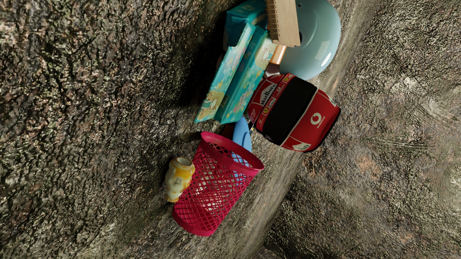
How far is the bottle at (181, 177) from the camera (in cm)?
79.2
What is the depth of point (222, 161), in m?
1.02
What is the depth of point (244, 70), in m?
0.69
